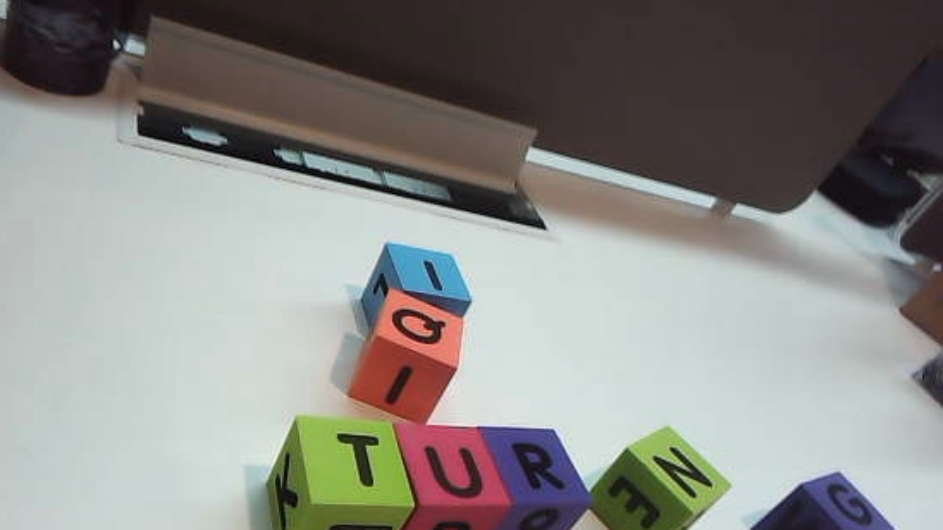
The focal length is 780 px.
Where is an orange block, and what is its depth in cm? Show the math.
Position in the image: (410, 360)
Edges: (387, 410), (432, 306)
Apparent span = √((432 - 387)² + (410 - 306)²) = 113 px
True span ≈ 6.9 cm
Depth = focal length · true span / apparent span = 780 · 6.9 / 113 = 47.6 cm
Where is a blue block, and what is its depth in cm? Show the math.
Position in the image: (429, 274)
Edges: (365, 287), (460, 274)
Apparent span = √((460 - 365)² + (287 - 274)²) = 96 px
True span ≈ 6.5 cm
Depth = focal length · true span / apparent span = 780 · 6.5 / 96 = 52.8 cm
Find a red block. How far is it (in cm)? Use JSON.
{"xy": [463, 501], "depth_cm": 36.6}
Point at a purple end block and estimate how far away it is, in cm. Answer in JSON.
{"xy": [548, 489], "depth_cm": 39.4}
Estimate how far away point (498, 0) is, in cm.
69.2
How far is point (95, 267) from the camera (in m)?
0.464
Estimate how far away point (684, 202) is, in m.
0.954
